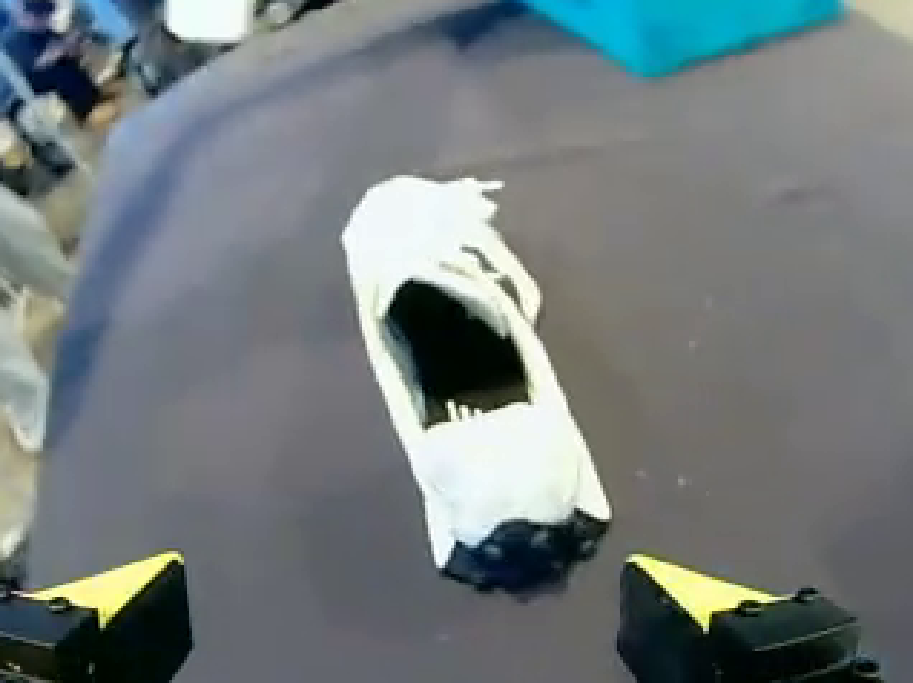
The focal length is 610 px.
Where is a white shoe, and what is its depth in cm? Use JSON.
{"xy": [518, 509], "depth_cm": 23.0}
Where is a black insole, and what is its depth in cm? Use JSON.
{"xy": [466, 360], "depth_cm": 32.6}
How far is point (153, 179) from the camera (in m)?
0.719
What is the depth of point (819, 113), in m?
0.403
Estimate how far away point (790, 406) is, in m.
0.287
